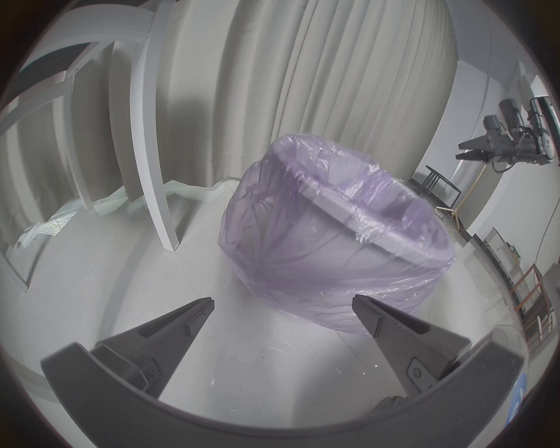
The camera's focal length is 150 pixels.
The difference in camera distance, pixel (337,138) minus pixel (225,281), is 14.2 in.
By my estimate, pixel (256,354) is 7.5 in from the camera.
The direct distance between pixel (256,354) and pixel (391,183) works out to 14.0 in.
Pixel (234,153) lies at roughly 18.3 in from the camera.
The segment joining pixel (337,138) and pixel (225,281) has a length of 29.1 in.
Looking through the camera, pixel (159,214) is about 8.5 in away.
Pixel (391,183) has a depth from the camera of 8.5 in.
